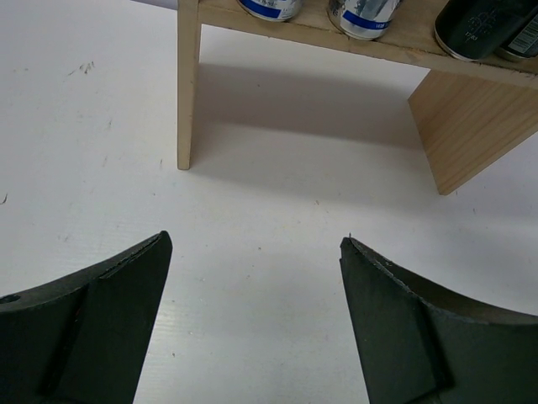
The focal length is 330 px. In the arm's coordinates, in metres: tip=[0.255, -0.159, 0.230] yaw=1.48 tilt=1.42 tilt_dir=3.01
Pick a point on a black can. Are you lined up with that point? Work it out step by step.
Black can: at (472, 27)
Where the gripper would land if lowered vertically: (204, 327)
Offset right in the picture ≈ 0.165 m
Offset up in the picture ≈ 0.194 m
Picture right, in the arm's axes = (cos(yaw), sin(yaw)) = (cos(1.48), sin(1.48)) = (0.091, 0.996)
Picture up, in the arm's axes = (-sin(yaw), cos(yaw)) = (-0.996, 0.091)
Move = offset right × picture right + offset up × picture up = 0.165 × (0.091, 0.996) + 0.194 × (-0.996, 0.091) = (-0.178, 0.182) m
New position = tip + move = (0.255, -0.159) + (-0.178, 0.182) = (0.077, 0.023) m
Length of the move = √((-0.178)² + 0.182²) = 0.255 m
Lined up (within 0.02 m)? 0.255 ≥ 0.02, so no
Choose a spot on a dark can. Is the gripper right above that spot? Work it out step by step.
Dark can: at (522, 45)
Where the gripper would land if lowered vertically: (204, 327)
Offset right in the picture ≈ 0.226 m
Offset up in the picture ≈ 0.203 m
Picture right, in the arm's axes = (cos(yaw), sin(yaw)) = (cos(1.48), sin(1.48)) = (0.091, 0.996)
Picture up, in the arm's axes = (-sin(yaw), cos(yaw)) = (-0.996, 0.091)
Move = offset right × picture right + offset up × picture up = 0.226 × (0.091, 0.996) + 0.203 × (-0.996, 0.091) = (-0.182, 0.244) m
New position = tip + move = (0.255, -0.159) + (-0.182, 0.244) = (0.073, 0.085) m
Length of the move = √((-0.182)² + 0.244²) = 0.304 m
Lined up (within 0.02 m)? 0.304 ≥ 0.02, so no
